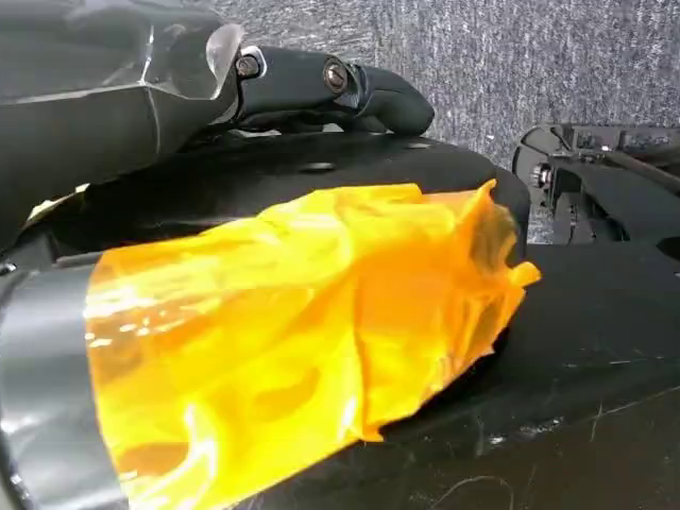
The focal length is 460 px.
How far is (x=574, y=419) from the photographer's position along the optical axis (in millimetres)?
98

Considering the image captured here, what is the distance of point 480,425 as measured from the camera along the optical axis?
89mm

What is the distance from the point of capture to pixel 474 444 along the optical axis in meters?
0.089

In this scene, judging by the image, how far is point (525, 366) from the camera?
0.330 feet

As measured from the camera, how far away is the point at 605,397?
3.96 inches

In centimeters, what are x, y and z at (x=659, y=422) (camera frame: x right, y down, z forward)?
(7.2, 3.8, 11.1)

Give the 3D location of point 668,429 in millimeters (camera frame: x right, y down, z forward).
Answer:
(76, 40, 113)

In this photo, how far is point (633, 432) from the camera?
0.108 m

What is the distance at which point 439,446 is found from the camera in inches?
3.36

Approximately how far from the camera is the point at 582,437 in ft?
0.333

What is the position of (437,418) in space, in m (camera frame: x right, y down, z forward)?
(0.017, 0.030, 0.085)

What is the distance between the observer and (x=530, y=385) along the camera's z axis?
0.096m
